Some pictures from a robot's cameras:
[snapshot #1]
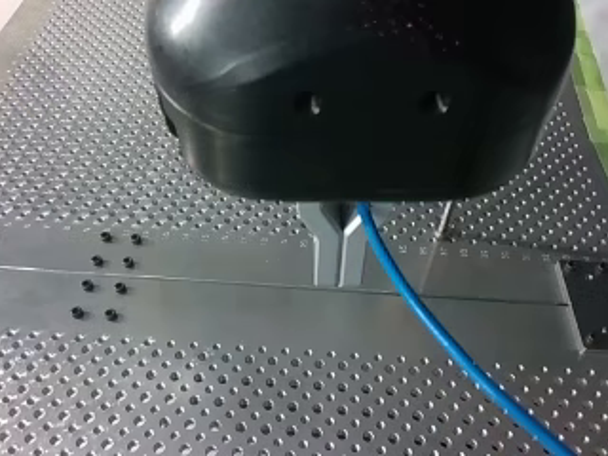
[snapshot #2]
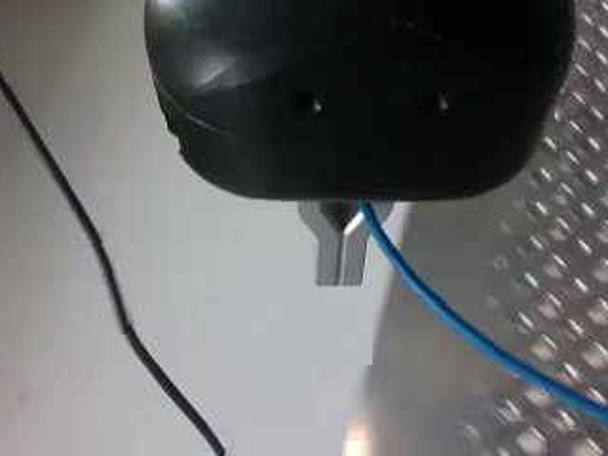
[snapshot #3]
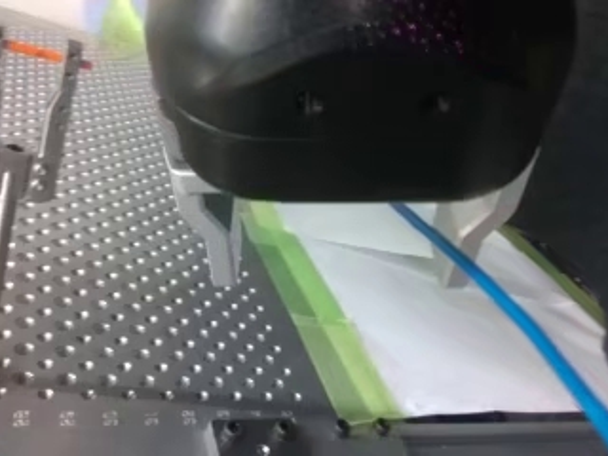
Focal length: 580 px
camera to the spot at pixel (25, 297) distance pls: ~326 millimetres
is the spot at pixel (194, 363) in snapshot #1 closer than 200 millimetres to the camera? no
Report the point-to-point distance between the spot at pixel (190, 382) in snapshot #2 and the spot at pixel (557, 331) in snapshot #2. ~178 millimetres
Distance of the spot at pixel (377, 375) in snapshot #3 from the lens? ~394 millimetres
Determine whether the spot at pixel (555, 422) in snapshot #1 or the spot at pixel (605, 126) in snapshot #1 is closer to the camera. the spot at pixel (555, 422) in snapshot #1
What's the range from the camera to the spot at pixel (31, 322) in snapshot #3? ~312 millimetres
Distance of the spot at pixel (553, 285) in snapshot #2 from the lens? ~259 millimetres
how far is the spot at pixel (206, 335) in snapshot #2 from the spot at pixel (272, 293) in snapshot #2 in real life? ~43 millimetres
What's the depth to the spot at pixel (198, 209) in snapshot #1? ~605 millimetres
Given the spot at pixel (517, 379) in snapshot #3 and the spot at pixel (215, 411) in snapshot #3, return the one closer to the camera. the spot at pixel (215, 411) in snapshot #3
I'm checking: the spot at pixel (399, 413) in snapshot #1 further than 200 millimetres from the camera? yes
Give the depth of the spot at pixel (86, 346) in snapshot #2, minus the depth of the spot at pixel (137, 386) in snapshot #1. -134 millimetres
